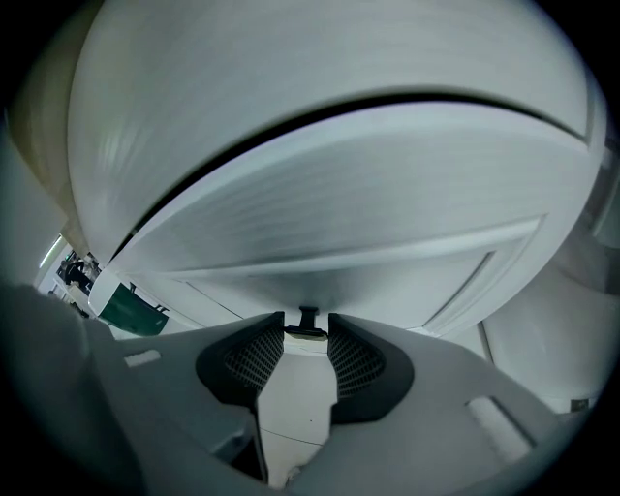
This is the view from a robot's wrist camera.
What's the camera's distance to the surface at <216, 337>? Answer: around 58mm
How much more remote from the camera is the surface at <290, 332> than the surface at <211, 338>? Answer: around 47mm
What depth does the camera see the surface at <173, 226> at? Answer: around 93mm
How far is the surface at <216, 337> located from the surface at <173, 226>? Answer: around 95mm
